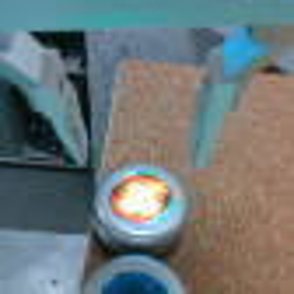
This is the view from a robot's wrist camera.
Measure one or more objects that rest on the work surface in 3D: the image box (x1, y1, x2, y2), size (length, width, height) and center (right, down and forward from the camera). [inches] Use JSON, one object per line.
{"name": "round silver tin", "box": [94, 164, 186, 256], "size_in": [2.5, 2.4, 1.5], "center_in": [-0.2, 2.0, 10.7]}

